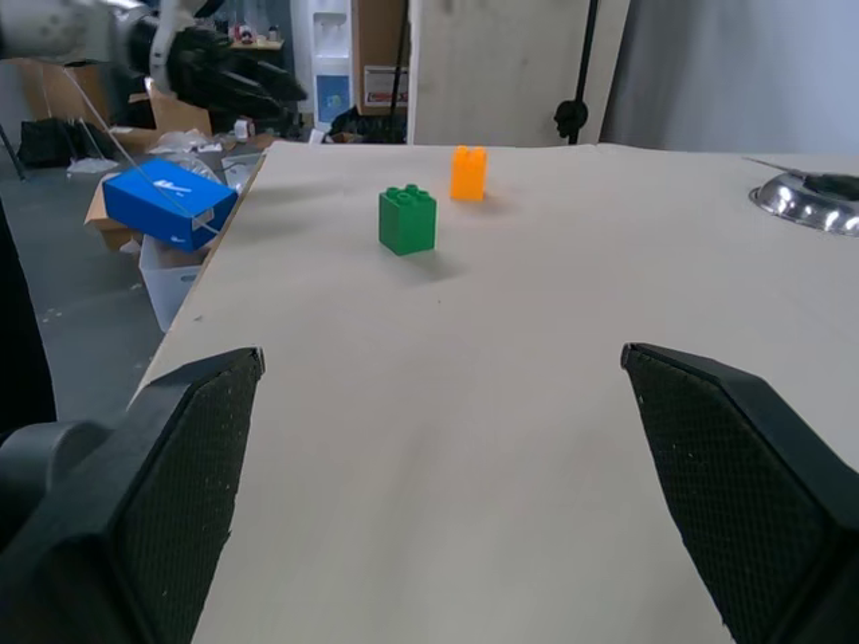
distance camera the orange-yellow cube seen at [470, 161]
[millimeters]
Around 478 mm.
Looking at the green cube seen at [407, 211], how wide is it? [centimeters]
I'd estimate 4.2 cm.
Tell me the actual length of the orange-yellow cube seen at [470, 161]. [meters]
0.043 m, roughly.
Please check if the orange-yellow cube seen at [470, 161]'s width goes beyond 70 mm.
No
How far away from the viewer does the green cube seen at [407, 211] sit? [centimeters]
That's 37.9 cm.
